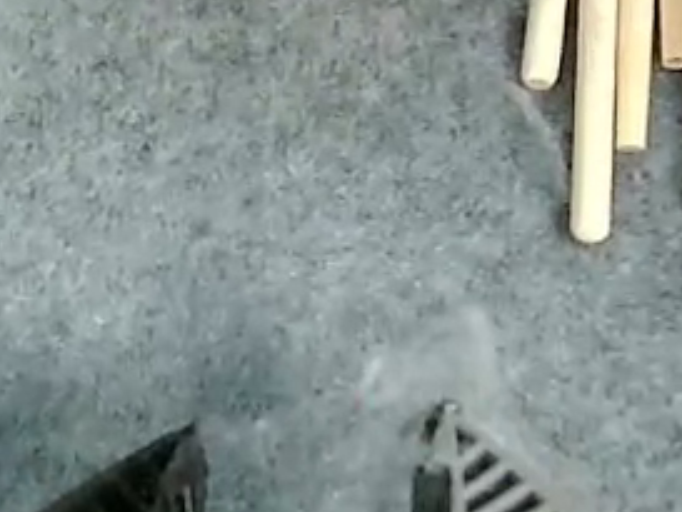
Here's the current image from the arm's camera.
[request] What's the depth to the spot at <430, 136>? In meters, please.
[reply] 0.180 meters
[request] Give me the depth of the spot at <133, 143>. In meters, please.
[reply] 0.189 meters
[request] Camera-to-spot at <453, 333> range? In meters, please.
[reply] 0.170 meters
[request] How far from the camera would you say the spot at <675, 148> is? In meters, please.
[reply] 0.172 meters
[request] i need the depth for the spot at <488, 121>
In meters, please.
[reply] 0.179 meters
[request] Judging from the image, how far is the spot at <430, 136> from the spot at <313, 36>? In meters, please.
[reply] 0.027 meters
